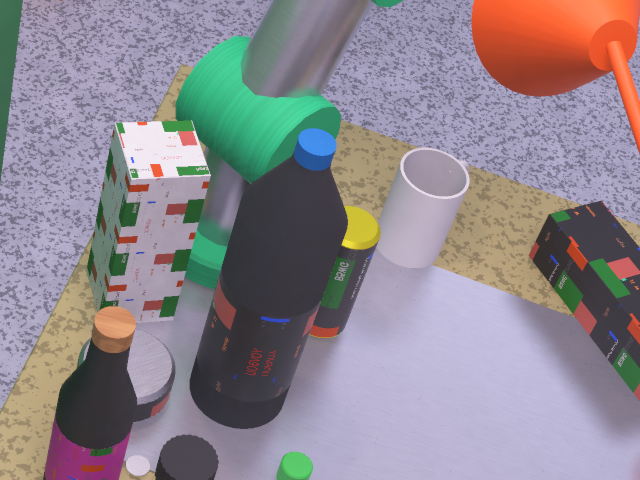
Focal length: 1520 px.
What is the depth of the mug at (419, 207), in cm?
152.0
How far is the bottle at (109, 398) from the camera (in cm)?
114.5
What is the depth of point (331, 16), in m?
1.290
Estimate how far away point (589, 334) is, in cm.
152.2
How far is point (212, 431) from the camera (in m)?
1.333
